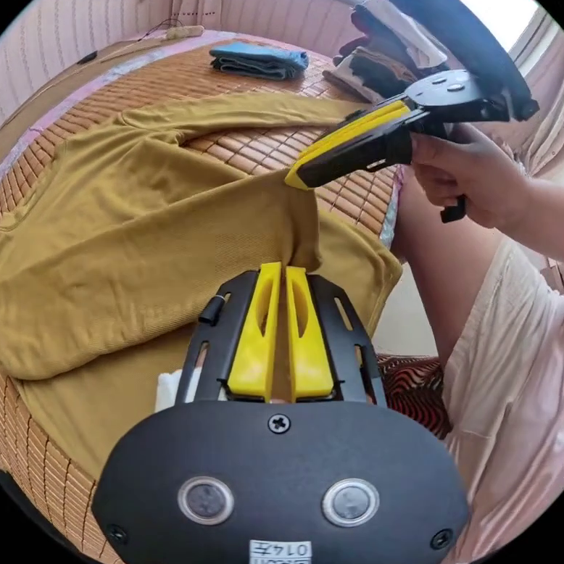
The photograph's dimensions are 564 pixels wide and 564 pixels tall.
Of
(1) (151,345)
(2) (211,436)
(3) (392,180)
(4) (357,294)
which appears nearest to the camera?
(2) (211,436)

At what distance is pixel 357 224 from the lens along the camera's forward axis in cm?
27.3

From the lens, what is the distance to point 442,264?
0.890 ft

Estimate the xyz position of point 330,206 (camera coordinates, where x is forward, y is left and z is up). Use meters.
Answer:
(0.271, -0.069, 0.106)

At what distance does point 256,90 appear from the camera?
0.343m

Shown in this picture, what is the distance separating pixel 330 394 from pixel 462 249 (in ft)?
1.076

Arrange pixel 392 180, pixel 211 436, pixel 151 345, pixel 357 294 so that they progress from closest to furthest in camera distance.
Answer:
pixel 211 436
pixel 151 345
pixel 357 294
pixel 392 180

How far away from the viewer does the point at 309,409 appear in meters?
0.052

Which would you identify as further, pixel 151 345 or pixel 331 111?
pixel 331 111

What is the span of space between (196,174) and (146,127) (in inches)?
8.17

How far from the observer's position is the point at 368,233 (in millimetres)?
268

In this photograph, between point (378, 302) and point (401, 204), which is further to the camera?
point (401, 204)

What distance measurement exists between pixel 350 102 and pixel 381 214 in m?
0.393

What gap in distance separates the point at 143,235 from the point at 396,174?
44.6 centimetres

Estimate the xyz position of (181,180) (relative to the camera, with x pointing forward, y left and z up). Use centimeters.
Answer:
(21.7, 12.7, 12.4)

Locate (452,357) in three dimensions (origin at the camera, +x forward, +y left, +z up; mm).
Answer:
(227, -249, -117)

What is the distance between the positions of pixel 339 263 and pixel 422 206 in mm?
226

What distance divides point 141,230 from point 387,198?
370mm

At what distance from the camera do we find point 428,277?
303 mm

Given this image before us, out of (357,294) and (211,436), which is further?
(357,294)

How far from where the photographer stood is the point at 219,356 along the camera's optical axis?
70 mm

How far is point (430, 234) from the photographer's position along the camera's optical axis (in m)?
0.289

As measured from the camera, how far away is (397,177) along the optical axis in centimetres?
34.5
